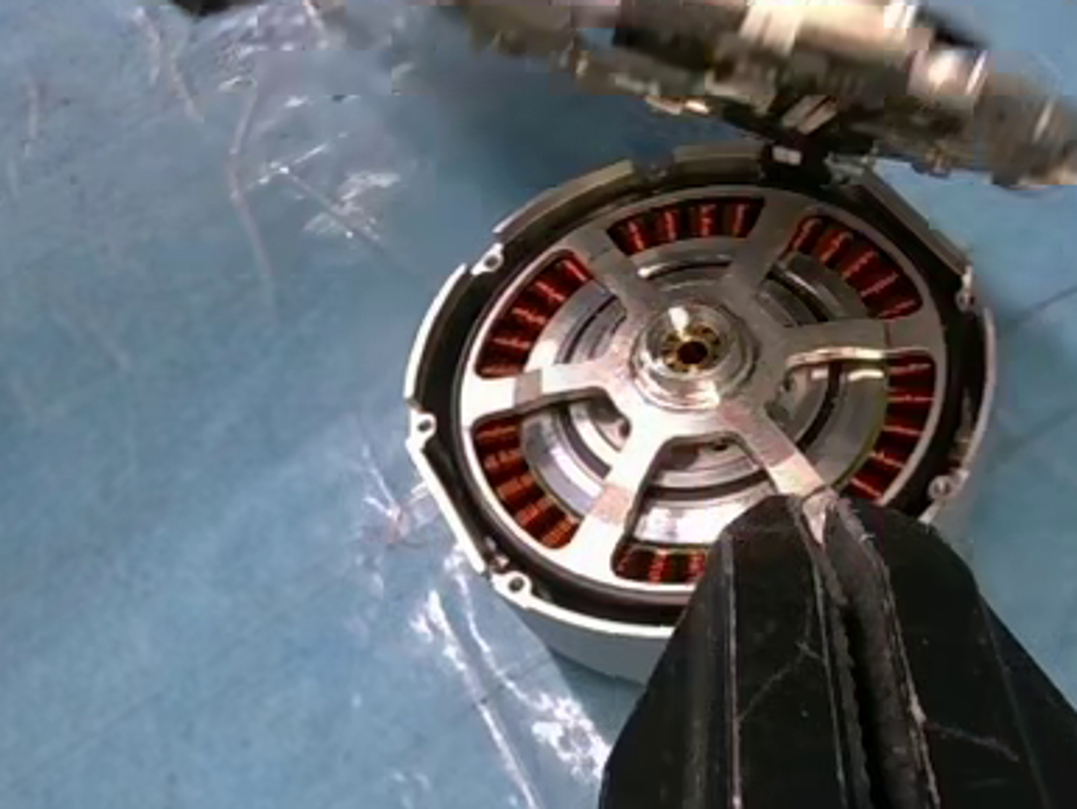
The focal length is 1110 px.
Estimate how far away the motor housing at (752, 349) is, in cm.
17.3
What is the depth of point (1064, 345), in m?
0.202
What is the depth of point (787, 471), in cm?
15.9
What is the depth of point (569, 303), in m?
0.183
